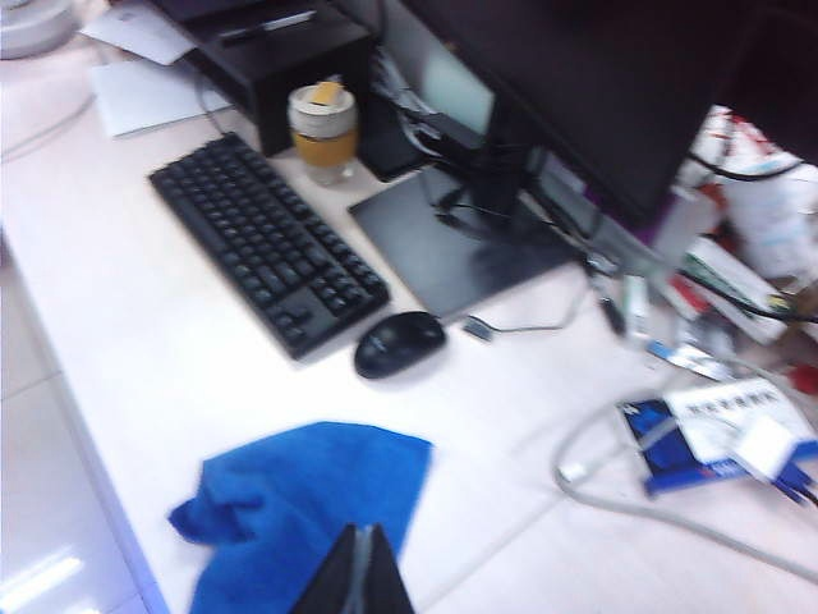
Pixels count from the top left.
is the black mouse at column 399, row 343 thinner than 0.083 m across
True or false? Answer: true
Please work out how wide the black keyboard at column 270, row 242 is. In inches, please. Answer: 5
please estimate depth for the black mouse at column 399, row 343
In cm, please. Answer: 63
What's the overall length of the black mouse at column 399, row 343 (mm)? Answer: 110
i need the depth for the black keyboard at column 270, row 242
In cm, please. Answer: 71
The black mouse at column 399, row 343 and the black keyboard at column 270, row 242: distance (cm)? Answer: 21
